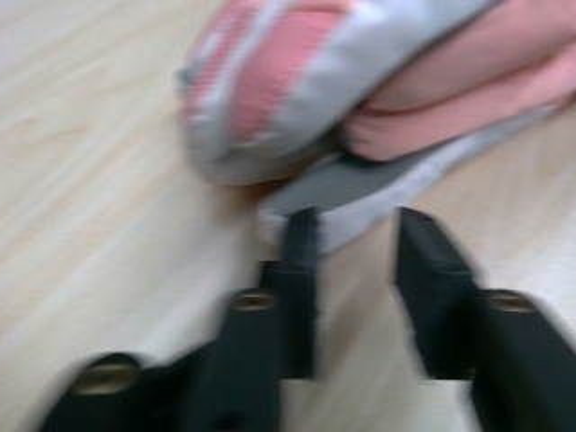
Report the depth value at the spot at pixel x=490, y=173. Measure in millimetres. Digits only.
152
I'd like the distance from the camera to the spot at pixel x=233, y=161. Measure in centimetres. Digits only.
12.8
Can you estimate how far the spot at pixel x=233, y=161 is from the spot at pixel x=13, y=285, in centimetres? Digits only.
8.9
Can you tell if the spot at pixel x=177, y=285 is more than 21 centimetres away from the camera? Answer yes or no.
No.
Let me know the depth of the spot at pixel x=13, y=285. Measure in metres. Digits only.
0.143
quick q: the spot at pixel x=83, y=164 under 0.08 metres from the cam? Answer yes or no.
No.
